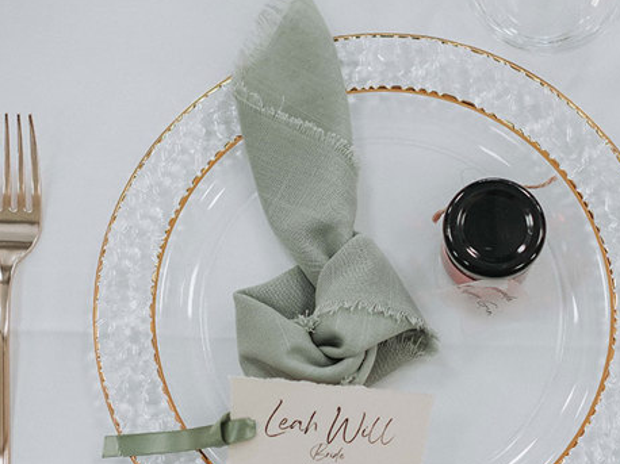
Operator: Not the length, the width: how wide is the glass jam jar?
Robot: 4.4 cm
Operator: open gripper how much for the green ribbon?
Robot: 0.9 cm
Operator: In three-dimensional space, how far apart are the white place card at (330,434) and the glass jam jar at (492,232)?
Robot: 11.2 cm
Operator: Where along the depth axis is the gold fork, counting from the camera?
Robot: 54.3 cm
